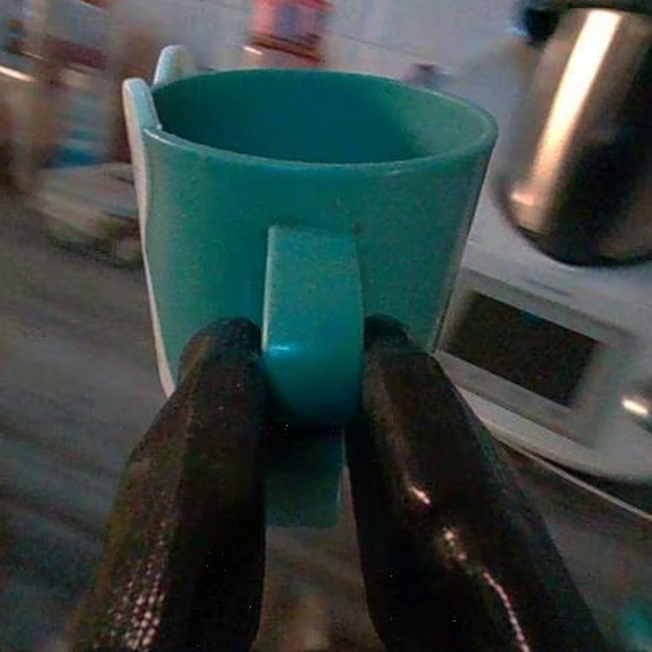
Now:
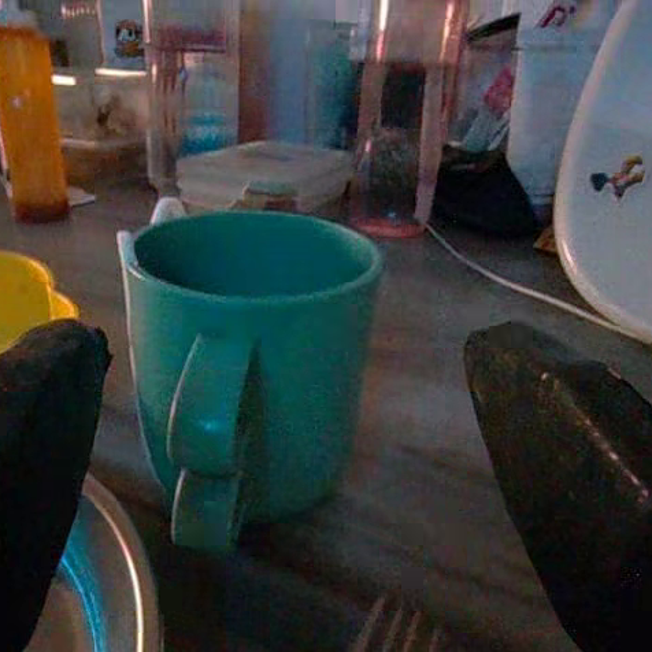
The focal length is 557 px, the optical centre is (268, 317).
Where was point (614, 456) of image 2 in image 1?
on the gripper
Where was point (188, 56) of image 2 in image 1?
[66, 70]
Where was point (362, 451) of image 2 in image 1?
hidden
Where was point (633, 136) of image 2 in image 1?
hidden
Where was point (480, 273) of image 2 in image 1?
hidden
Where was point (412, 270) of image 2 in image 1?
hidden
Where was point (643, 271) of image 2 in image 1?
hidden
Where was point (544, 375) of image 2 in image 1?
on the gripper
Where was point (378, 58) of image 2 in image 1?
hidden
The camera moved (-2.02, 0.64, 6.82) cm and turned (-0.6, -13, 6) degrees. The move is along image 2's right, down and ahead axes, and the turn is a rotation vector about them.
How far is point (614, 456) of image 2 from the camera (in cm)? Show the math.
Match in image 1: it moves with the camera, so can't triangulate
Depth ≈ 6.2 cm
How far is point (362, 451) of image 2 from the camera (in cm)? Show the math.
Match in image 1: hidden, so can't triangulate
Depth ≈ 21.6 cm
